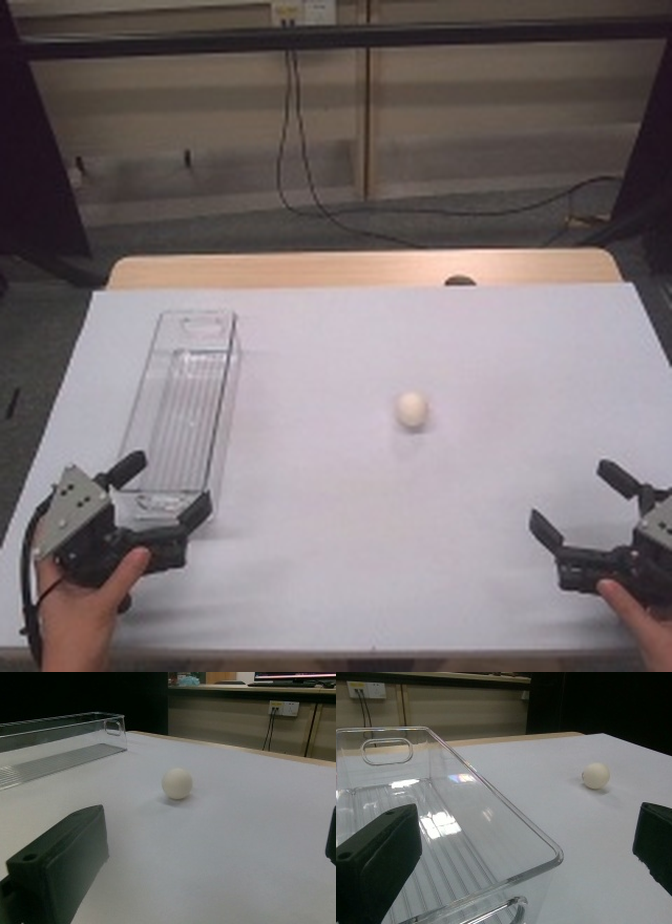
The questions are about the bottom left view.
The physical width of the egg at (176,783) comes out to 1.5 inches.
